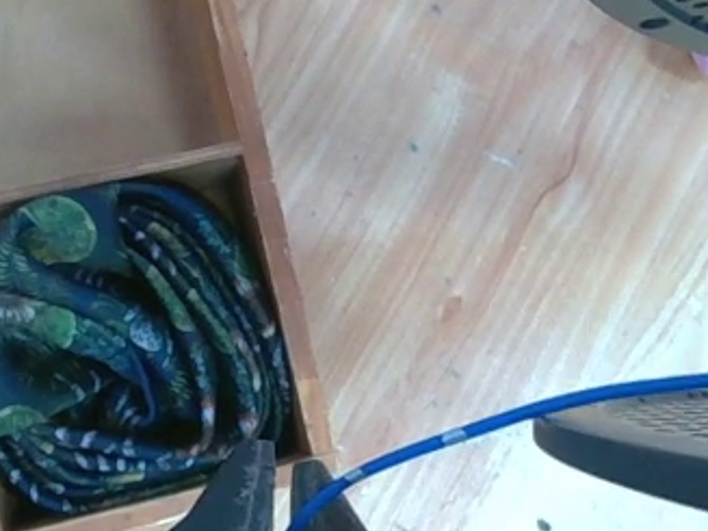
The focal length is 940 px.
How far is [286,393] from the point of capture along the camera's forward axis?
24.4 cm

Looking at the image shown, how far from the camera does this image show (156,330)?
22.3 centimetres

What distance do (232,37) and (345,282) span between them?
0.281ft

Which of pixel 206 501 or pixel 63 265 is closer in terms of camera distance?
pixel 206 501

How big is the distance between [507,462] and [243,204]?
12.3cm

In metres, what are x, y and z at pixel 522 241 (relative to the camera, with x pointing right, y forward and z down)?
(0.054, 0.310, -0.007)

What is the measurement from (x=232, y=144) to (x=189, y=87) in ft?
0.172

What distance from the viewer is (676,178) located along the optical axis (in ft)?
1.064

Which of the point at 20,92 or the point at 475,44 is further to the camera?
the point at 475,44

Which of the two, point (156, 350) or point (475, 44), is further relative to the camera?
point (475, 44)

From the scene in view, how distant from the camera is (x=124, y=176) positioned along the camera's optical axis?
237 millimetres

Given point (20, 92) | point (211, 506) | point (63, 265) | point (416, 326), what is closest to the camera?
point (211, 506)

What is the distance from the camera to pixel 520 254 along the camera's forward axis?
1.015 feet

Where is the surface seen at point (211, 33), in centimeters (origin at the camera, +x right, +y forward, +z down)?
(-3.8, 25.3, -6.1)

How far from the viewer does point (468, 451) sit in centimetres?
29.8

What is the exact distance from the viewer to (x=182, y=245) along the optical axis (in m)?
0.238

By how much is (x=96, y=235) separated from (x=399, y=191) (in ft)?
0.386

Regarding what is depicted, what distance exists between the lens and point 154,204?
24.0 cm

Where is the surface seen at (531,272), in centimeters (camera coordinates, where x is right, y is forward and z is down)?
(5.7, 31.0, 0.3)

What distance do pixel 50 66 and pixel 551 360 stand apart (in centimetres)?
18.1

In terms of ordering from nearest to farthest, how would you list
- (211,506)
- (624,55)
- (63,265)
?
(211,506), (63,265), (624,55)

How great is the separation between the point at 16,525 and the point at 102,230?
79 millimetres

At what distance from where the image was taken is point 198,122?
287 millimetres
